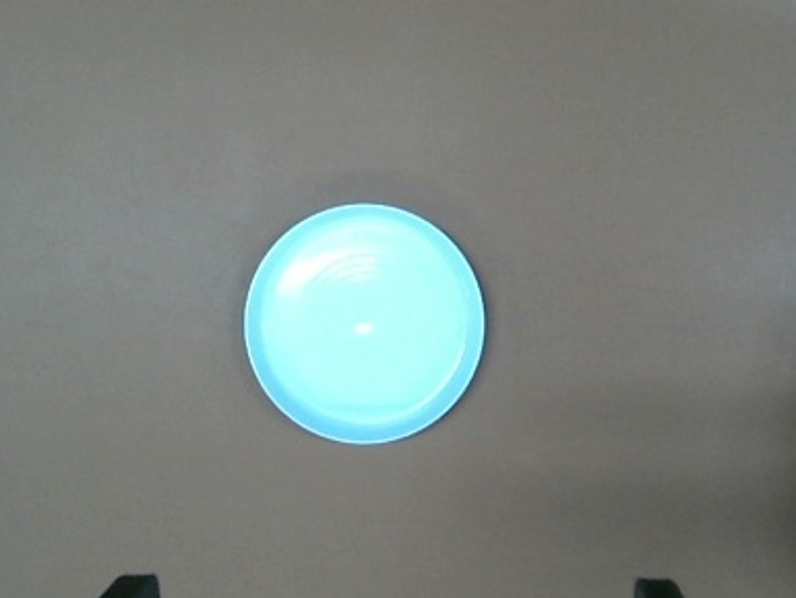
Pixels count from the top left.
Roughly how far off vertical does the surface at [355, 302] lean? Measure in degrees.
89 degrees.

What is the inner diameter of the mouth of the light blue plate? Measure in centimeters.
16.7 centimeters.

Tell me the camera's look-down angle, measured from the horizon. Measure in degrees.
86 degrees.

